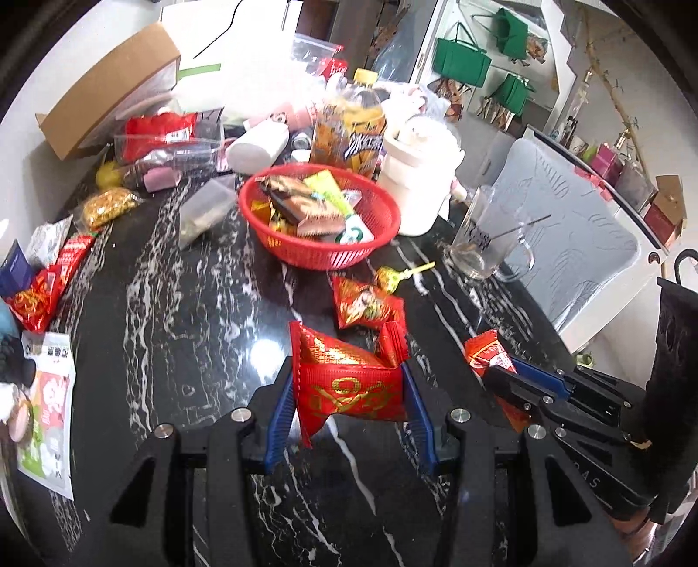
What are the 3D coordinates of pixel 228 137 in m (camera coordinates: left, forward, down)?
(0.258, 0.467, -0.341)

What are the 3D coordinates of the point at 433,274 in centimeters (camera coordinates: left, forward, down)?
(-10.9, 32.6, -2.5)

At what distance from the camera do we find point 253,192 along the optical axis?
26.9 centimetres

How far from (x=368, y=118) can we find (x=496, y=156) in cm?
188.8

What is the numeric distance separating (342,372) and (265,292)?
0.572 ft

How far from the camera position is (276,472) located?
152mm

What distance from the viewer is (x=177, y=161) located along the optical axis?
32.8cm

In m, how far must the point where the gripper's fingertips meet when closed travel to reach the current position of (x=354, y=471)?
0.099

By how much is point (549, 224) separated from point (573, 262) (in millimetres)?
114

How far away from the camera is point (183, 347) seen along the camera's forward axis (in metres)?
0.193

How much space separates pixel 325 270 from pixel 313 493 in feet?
0.706

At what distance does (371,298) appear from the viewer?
9.69 inches

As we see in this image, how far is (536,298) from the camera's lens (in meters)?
0.535

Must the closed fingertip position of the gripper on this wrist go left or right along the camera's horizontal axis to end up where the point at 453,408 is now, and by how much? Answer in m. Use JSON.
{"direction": "right", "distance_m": 0.036}

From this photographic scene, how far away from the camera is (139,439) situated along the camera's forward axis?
13.3 centimetres

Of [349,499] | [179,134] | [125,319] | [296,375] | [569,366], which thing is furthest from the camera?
[179,134]

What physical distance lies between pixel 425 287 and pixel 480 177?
1.966 m

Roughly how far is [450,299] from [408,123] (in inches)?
8.76

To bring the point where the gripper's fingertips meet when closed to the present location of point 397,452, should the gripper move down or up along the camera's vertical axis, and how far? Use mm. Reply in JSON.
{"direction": "down", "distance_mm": 87}

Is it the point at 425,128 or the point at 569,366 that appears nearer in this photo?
the point at 425,128

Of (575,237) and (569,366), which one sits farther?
(575,237)

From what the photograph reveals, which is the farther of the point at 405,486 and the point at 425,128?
the point at 425,128

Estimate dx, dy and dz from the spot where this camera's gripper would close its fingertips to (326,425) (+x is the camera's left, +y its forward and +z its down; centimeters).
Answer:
(1.6, 5.3, 6.3)

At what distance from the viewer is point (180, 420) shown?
0.155 m

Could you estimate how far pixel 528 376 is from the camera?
0.147 m

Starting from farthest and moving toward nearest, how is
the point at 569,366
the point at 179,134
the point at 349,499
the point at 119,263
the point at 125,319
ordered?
the point at 179,134, the point at 569,366, the point at 119,263, the point at 125,319, the point at 349,499

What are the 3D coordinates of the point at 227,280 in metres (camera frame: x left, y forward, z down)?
(0.120, 0.249, -0.015)
